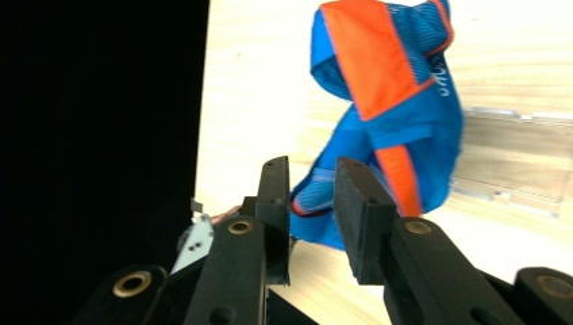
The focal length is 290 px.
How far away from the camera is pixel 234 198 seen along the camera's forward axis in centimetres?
54.3

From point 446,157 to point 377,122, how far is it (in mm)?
46

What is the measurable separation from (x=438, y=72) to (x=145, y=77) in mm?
564

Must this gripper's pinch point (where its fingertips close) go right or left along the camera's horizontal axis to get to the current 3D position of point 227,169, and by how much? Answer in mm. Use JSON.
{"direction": "left", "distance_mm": 118}

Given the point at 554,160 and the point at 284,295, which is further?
the point at 284,295

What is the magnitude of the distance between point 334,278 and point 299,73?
0.288m

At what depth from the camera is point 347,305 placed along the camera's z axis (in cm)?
37.8

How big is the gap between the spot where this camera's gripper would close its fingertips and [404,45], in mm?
95

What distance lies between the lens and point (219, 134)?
567 millimetres

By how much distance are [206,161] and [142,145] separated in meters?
0.146

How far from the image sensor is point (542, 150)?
0.791ft

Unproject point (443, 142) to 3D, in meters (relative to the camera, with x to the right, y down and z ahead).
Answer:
(0.085, -0.010, 0.158)

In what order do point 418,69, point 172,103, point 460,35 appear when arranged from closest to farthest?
point 418,69
point 460,35
point 172,103

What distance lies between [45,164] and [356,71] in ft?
1.971

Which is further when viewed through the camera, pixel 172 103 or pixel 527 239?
pixel 172 103

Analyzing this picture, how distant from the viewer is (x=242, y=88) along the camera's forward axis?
51.4cm

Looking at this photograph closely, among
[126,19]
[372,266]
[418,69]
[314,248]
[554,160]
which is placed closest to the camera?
[372,266]

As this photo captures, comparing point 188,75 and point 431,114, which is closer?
point 431,114

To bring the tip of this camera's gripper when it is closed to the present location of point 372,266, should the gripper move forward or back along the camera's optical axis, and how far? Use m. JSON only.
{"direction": "back", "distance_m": 0.034}

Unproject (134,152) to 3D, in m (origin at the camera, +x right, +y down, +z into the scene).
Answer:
(-0.319, -0.021, 0.617)

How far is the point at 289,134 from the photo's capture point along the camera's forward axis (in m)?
0.442

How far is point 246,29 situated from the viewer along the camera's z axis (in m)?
0.500

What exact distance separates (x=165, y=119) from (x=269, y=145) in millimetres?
292

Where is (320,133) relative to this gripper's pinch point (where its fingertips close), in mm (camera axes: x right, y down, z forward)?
(39, -46, 289)

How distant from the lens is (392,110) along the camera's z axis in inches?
6.02

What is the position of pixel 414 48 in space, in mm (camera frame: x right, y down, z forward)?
(68, -61, 155)

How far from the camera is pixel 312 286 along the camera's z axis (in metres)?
0.417
